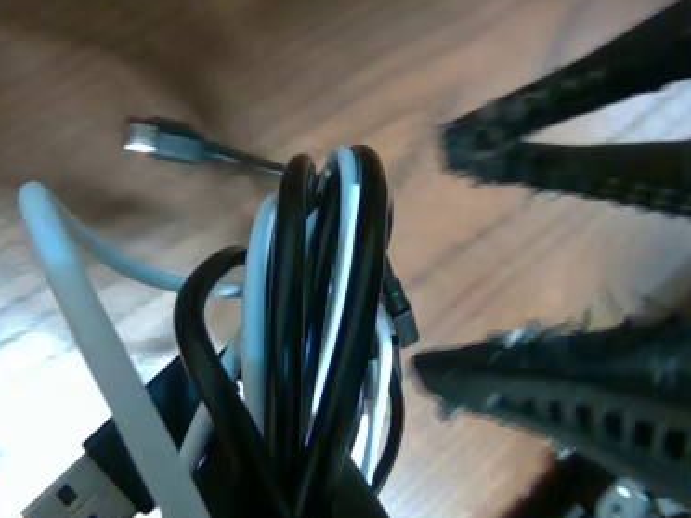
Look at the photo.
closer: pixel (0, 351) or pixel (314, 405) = pixel (314, 405)
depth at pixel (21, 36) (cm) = 16
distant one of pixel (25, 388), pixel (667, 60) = pixel (25, 388)
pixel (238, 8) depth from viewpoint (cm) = 19
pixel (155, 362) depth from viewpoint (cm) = 20
